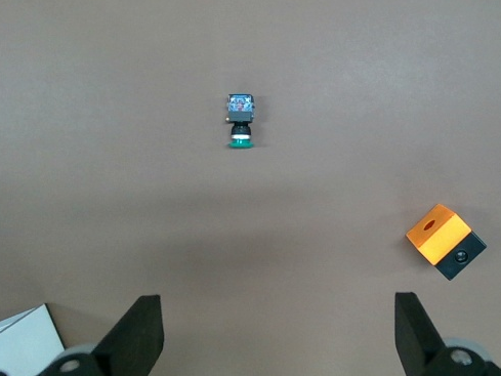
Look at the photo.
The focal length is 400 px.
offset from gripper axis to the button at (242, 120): left: 3.0 inches, up: 2.5 inches
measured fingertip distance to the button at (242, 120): 17.3 inches
